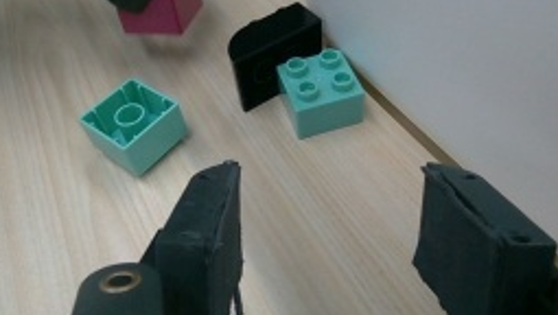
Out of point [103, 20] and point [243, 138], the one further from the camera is point [103, 20].
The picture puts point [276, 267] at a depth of 0.178 meters.
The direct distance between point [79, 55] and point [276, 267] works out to 0.176 meters.
